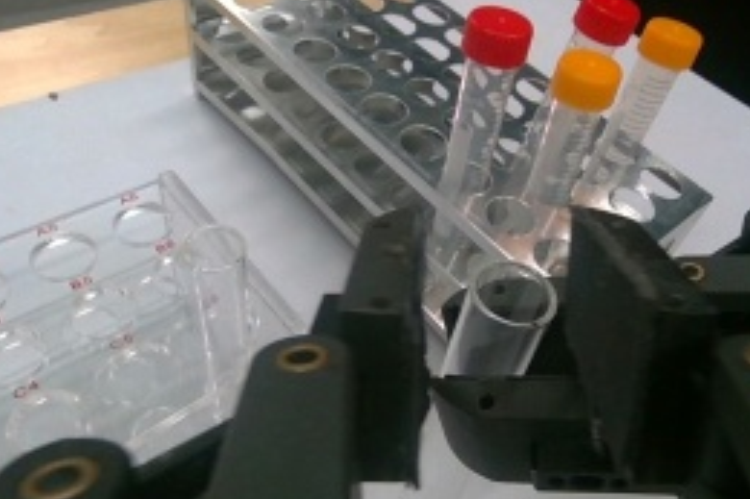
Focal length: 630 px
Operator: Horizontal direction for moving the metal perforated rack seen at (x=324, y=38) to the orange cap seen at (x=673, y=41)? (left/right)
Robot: right
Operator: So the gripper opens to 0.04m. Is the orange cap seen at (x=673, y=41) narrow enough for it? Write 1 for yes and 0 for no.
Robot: 1
